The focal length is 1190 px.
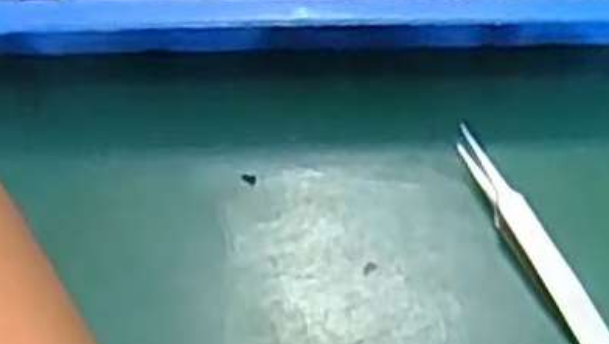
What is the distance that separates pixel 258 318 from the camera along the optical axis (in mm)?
326

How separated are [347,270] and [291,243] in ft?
0.063

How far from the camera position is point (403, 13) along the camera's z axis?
37.2 centimetres

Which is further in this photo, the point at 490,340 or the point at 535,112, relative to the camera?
the point at 535,112

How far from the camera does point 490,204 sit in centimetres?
35.1

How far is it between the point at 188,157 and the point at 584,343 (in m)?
0.138

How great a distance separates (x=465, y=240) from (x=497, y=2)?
0.263ft

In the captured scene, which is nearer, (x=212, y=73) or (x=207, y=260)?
(x=207, y=260)

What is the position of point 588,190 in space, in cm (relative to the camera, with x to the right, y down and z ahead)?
(8.7, 0.6, 36.0)

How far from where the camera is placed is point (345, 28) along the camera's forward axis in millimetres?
374

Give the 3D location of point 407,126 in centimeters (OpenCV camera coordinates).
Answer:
(3.3, -1.4, 38.1)

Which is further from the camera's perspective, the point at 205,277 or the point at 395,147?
the point at 395,147

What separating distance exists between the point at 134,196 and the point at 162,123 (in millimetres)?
36

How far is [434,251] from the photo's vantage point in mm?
342

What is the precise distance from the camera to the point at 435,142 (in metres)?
0.375

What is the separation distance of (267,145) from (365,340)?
86 millimetres

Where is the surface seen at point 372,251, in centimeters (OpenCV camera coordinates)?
(1.9, 2.3, 34.3)

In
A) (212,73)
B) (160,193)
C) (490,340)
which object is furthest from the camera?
(212,73)

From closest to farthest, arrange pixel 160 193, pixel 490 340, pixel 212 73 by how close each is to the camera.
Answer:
pixel 490 340 < pixel 160 193 < pixel 212 73

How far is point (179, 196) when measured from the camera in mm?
362

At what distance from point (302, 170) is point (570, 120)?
0.089 m

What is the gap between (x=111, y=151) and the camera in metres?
0.378

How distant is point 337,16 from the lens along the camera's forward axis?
37.3 cm
